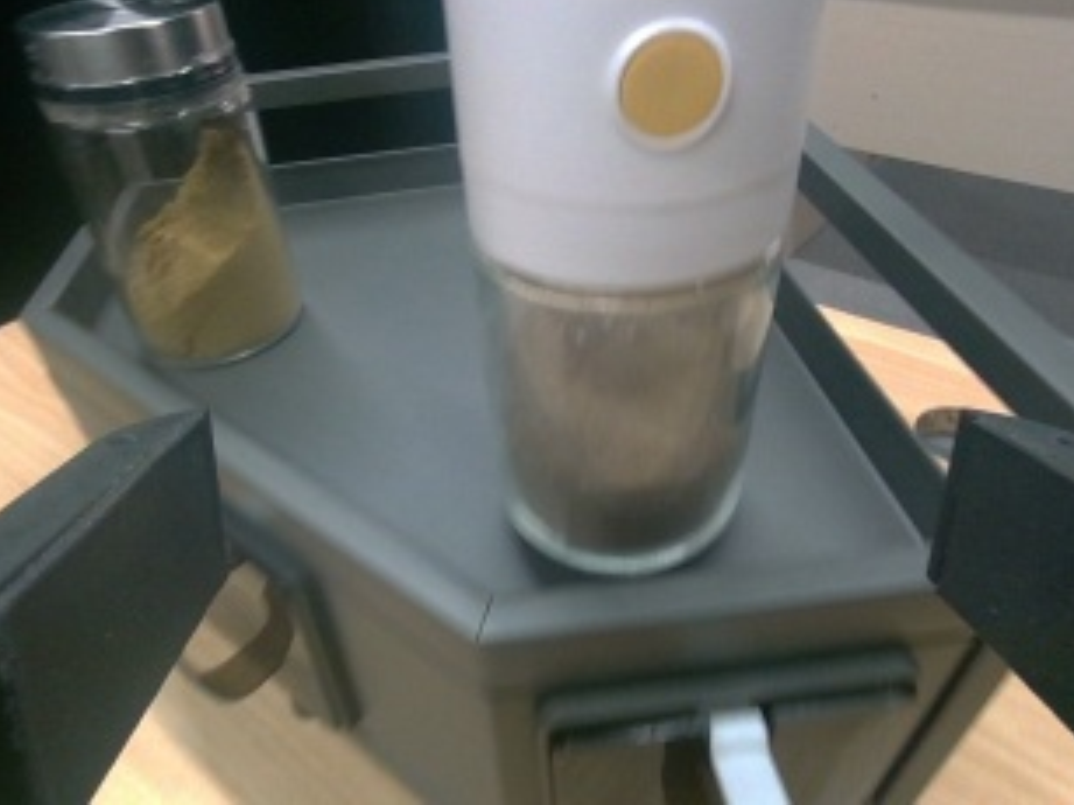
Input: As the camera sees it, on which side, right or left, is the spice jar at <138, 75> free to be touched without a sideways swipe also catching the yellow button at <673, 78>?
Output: left
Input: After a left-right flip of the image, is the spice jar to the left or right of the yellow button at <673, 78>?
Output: right
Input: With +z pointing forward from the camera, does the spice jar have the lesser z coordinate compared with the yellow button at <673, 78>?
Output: no
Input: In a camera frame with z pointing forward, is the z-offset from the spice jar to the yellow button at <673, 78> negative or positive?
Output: negative
